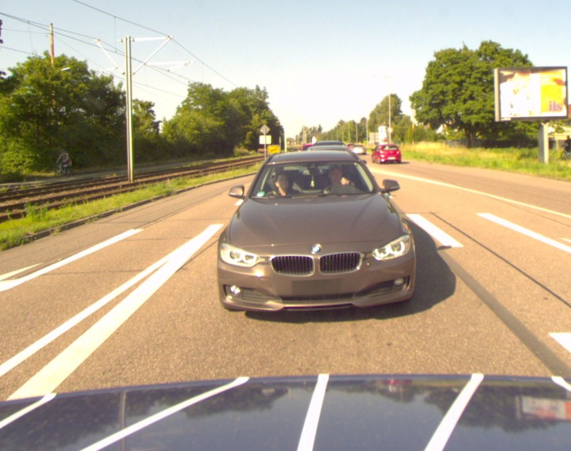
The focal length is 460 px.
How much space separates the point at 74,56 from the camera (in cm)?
3523

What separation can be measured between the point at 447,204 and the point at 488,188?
4657mm

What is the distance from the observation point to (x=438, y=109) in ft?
192

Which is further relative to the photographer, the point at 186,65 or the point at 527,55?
the point at 527,55

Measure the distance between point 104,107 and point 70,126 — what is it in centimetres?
576

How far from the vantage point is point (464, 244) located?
726 cm

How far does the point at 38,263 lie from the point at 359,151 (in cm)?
4510

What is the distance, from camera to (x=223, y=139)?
73320 mm

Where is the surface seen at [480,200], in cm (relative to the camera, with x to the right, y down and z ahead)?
(546, -70, 1227)

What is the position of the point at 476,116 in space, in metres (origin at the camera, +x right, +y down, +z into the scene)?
(23.59, -13.27, 52.69)

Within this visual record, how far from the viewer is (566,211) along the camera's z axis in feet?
33.7

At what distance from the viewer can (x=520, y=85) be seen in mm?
22121

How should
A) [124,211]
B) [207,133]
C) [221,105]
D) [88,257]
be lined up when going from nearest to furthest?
[88,257], [124,211], [207,133], [221,105]

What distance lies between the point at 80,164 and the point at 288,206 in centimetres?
3511

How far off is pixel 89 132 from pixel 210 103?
35.1 metres

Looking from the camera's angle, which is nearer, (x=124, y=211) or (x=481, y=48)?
(x=124, y=211)

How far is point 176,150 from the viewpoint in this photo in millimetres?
55893

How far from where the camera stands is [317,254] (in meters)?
3.77

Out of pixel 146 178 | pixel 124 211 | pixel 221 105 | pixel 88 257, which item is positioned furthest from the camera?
pixel 221 105

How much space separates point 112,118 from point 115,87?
214 inches

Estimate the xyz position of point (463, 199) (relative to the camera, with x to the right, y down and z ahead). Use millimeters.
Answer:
(5062, -739, 12473)

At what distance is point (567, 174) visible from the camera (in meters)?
16.9

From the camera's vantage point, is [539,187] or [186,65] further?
[186,65]
